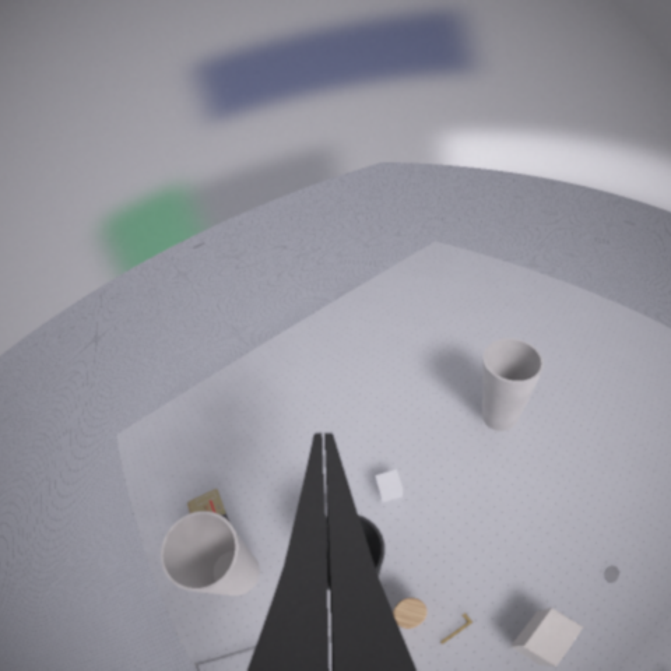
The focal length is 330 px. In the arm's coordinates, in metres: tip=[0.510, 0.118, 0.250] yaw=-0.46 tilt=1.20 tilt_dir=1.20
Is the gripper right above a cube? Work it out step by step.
Cube: at (389, 485)
Where the gripper would land if lowered straight down: (376, 573)
Gap right in the image ≈ 0.025 m
Gap up in the image ≈ 0.108 m
Image right, in the arm's axes = (cos(yaw), sin(yaw)) = (cos(-0.46), sin(-0.46)) = (0.896, -0.444)
Image up, in the arm's axes = (-sin(yaw), cos(yaw)) = (0.444, 0.896)
Move = gap right · image right + gap up · image up = 0.025 · (0.896, -0.444) + 0.108 · (0.444, 0.896) = (0.070, 0.086) m
Goal = tip + move = (0.510, 0.118) + (0.070, 0.086) = (0.580, 0.204) m
Distance to move = √(0.070² + 0.086²) = 0.111 m
Lined up (within 0.02 m)? 0.111 ≥ 0.02, so no
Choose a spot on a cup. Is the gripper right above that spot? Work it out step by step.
Cup: at (208, 557)
Where the gripper would land if lowered straight down: (376, 573)
Gap right in the image ≈ -0.201 m
Gap up in the image ≈ 0.029 m
Image right, in the arm's axes = (cos(yaw), sin(yaw)) = (cos(-0.46), sin(-0.46)) = (0.896, -0.444)
Image up, in the arm's axes = (-sin(yaw), cos(yaw)) = (0.444, 0.896)
Move = gap right · image right + gap up · image up = -0.201 · (0.896, -0.444) + 0.029 · (0.444, 0.896) = (-0.167, 0.115) m
Goal = tip + move = (0.510, 0.118) + (-0.167, 0.115) = (0.343, 0.233) m
Distance to move = √((-0.167)² + 0.115²) = 0.203 m
Lined up (within 0.02 m)? 0.203 ≥ 0.02, so no
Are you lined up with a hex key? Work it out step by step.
Hex key: at (462, 628)
Where the gripper would land if lowered straight down: (376, 573)
Gap right in the image ≈ 0.082 m
Gap up in the image ≈ -0.075 m
Image right, in the arm's axes = (cos(yaw), sin(yaw)) = (cos(-0.46), sin(-0.46)) = (0.896, -0.444)
Image up, in the arm's axes = (-sin(yaw), cos(yaw)) = (0.444, 0.896)
Move = gap right · image right + gap up · image up = 0.082 · (0.896, -0.444) + (-0.075) · (0.444, 0.896) = (0.040, -0.104) m
Goal = tip + move = (0.510, 0.118) + (0.040, -0.104) = (0.550, 0.014) m
Distance to move = √(0.040² + (-0.104)²) = 0.111 m
Lined up (within 0.02 m)? 0.111 ≥ 0.02, so no
